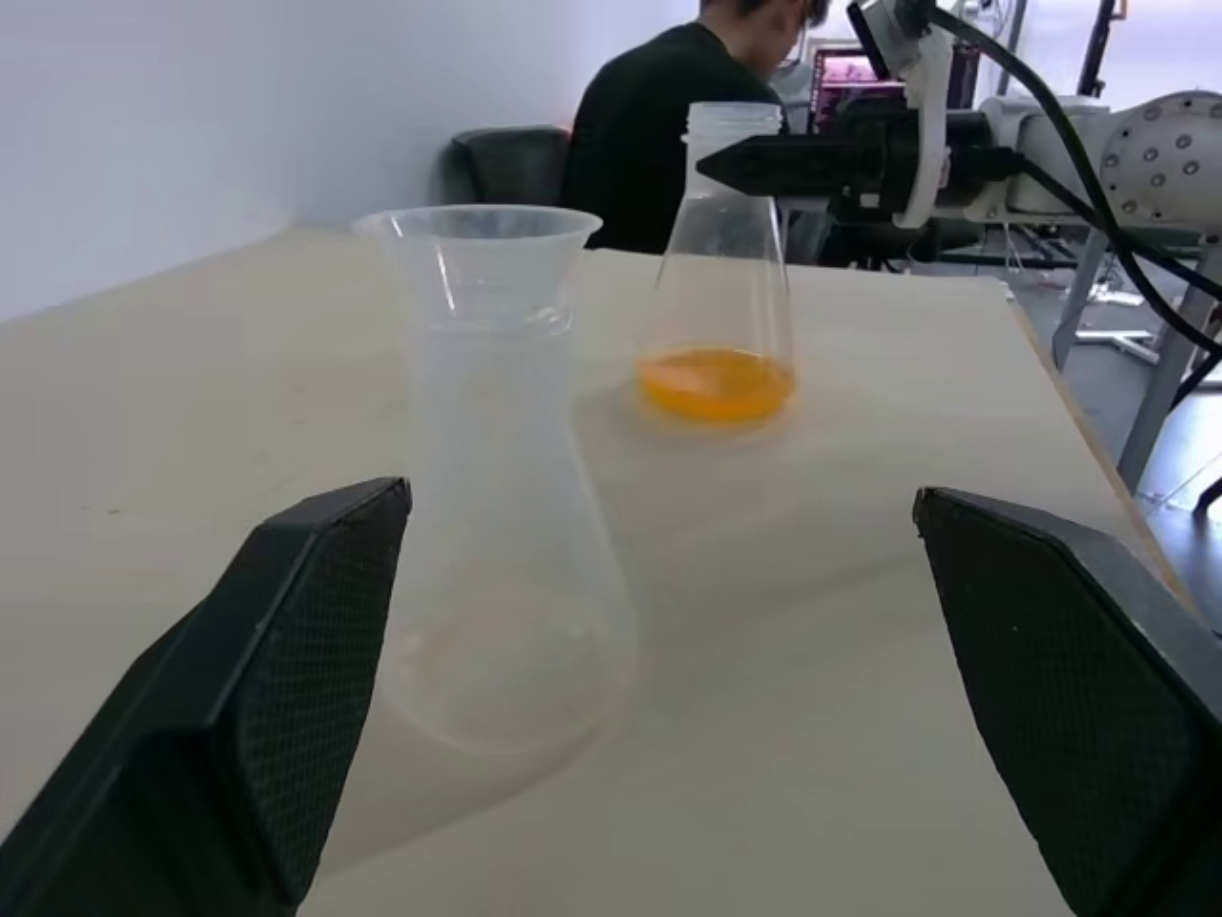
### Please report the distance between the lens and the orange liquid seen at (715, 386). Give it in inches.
About 15 inches from the camera.

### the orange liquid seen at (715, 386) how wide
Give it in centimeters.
My estimate is 4 centimeters.

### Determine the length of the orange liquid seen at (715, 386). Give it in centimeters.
It's 8 centimeters long.

